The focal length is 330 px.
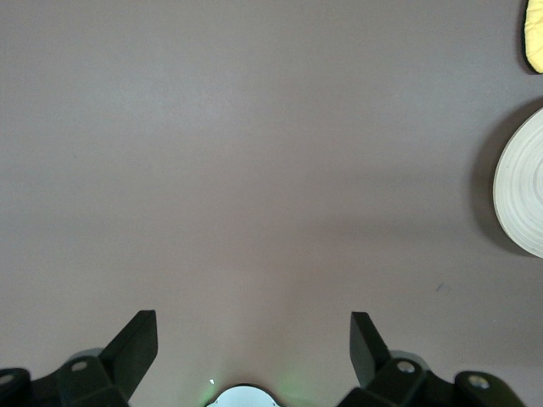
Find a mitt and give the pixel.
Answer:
(534,38)

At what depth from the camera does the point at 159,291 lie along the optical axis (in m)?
0.671

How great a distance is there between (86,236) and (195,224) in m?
0.223

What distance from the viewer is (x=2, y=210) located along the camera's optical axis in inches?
25.35

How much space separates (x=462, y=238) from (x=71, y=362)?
0.674 m

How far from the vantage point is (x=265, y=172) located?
60.6cm

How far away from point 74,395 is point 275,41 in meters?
0.575

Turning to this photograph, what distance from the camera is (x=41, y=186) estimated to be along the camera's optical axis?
2.067 ft

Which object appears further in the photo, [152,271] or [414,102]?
[152,271]

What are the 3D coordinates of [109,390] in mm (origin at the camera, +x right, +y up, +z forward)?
(-44, -49, 87)

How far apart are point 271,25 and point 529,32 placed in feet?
1.373

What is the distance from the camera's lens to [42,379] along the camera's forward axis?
0.348 ft

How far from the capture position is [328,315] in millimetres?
670

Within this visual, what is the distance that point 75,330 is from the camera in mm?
699

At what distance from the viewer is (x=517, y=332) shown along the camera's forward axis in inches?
26.18

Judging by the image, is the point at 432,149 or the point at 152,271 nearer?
the point at 432,149

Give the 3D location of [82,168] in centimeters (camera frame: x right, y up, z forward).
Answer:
(-36.3, 7.4, 61.9)

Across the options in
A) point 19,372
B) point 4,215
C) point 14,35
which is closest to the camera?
point 19,372
